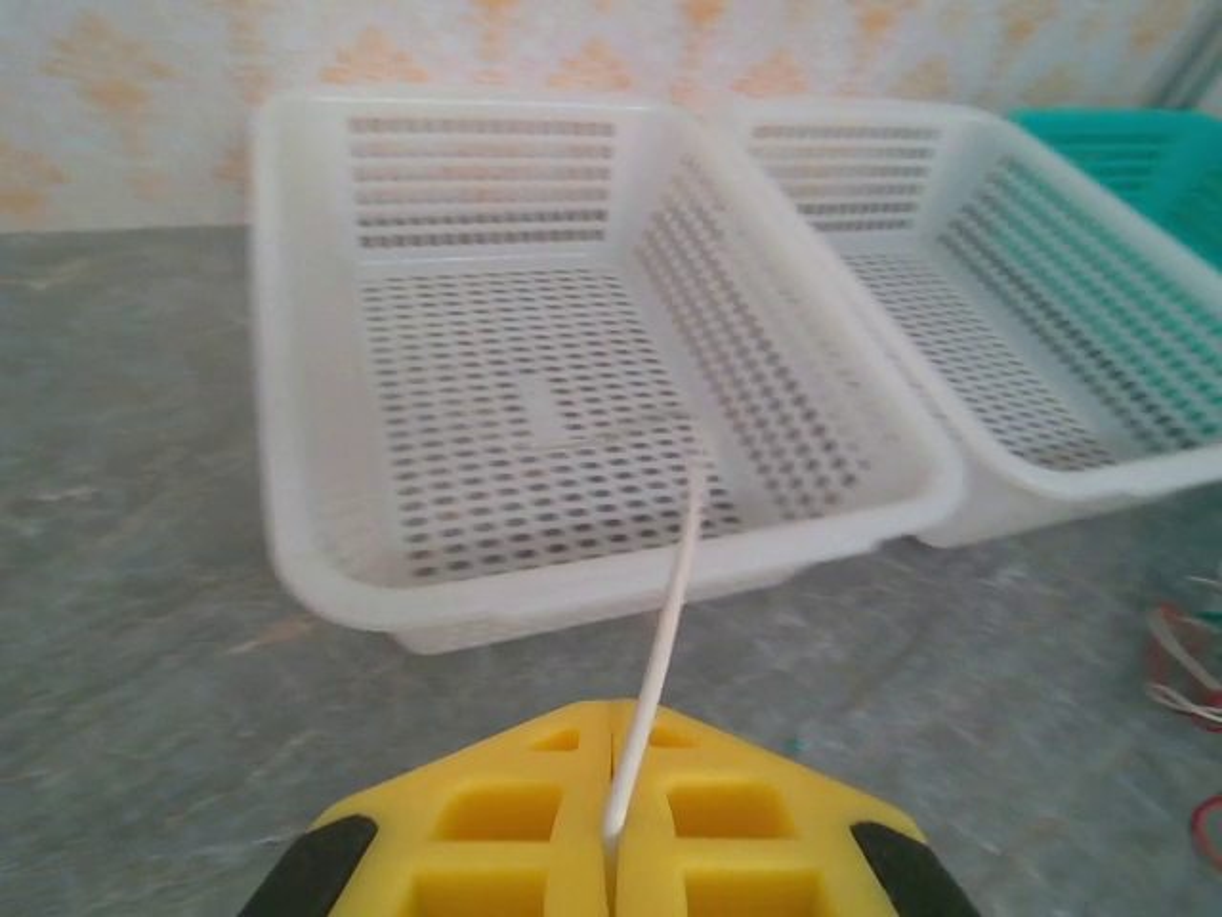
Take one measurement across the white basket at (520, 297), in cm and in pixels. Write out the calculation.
Physical size ≈ 26.2 cm
Edge pixels: (259, 380), (868, 340)
Size in pixels = sqrt((868 - 259)^2 + (380 - 340)^2) = 610 px
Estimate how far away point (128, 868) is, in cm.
25.5
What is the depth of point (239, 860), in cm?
26.3
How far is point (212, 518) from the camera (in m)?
0.35
